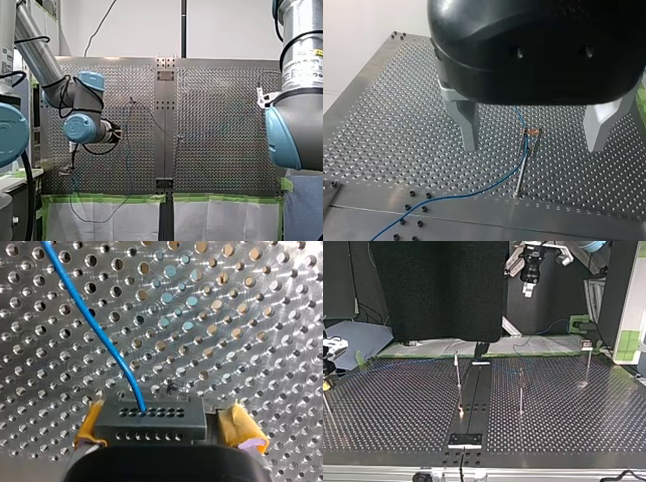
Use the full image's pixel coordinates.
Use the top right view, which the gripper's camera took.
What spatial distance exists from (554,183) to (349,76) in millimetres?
1532

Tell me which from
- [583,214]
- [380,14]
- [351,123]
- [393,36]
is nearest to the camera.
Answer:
[583,214]

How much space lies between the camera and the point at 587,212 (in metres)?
0.591

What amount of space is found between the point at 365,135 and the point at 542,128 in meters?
0.409

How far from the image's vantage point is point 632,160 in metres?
0.720

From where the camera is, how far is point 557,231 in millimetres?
555

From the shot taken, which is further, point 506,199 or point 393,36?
point 393,36

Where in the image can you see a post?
[522, 169]

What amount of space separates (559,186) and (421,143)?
0.311 meters

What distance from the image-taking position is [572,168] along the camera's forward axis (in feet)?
2.237

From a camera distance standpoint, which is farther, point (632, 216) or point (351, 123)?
point (351, 123)

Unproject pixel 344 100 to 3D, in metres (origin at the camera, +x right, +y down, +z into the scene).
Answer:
(-0.339, -0.047, 0.801)

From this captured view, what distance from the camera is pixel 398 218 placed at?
553 mm

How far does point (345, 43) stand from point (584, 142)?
4.662ft

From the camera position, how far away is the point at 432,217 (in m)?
0.560

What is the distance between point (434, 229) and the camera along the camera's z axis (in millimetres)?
541

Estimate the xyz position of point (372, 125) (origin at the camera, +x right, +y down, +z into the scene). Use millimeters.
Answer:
(-253, 12, 739)

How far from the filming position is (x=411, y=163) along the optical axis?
2.152 ft
